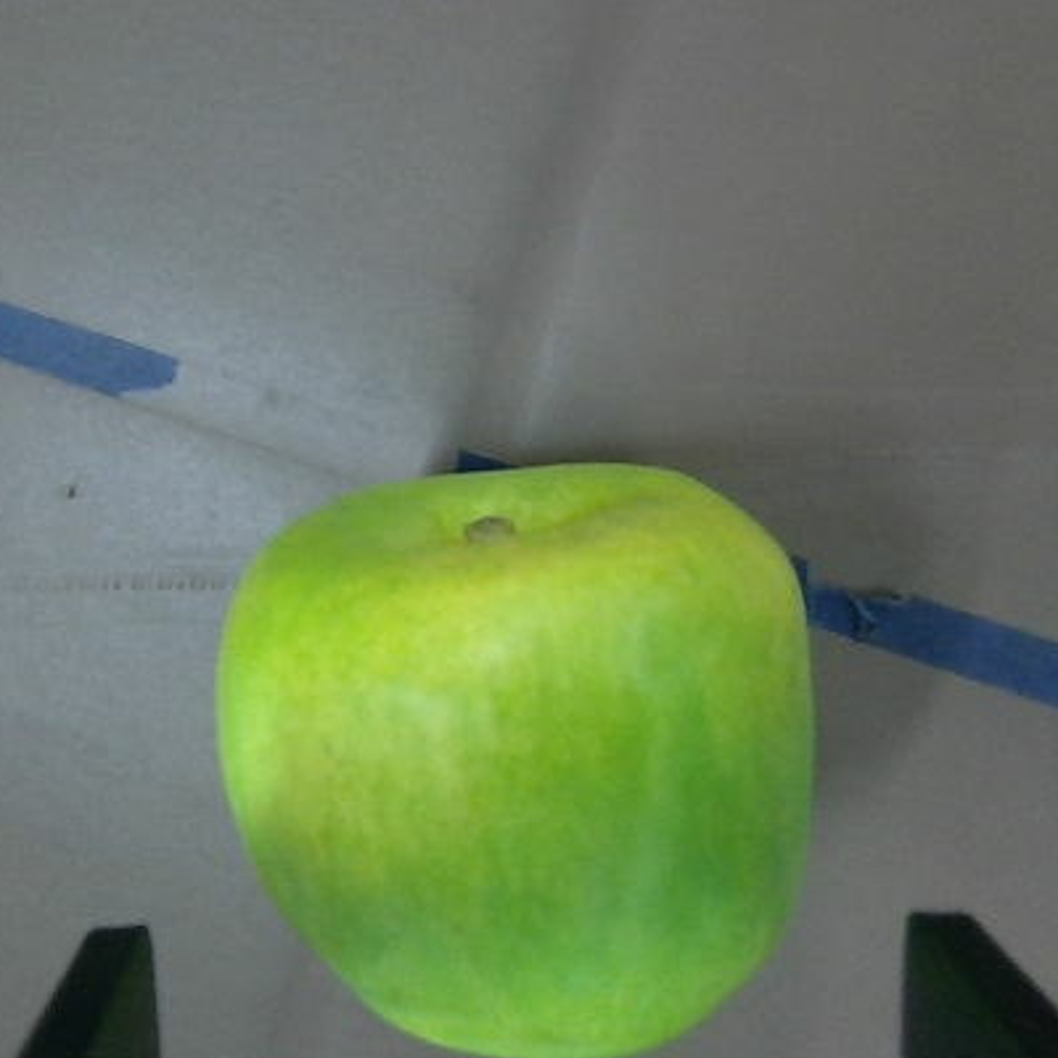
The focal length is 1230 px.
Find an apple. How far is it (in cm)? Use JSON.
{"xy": [517, 757], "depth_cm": 13.8}
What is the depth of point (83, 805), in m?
0.233
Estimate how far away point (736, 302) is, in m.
0.193
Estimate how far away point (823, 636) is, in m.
0.200
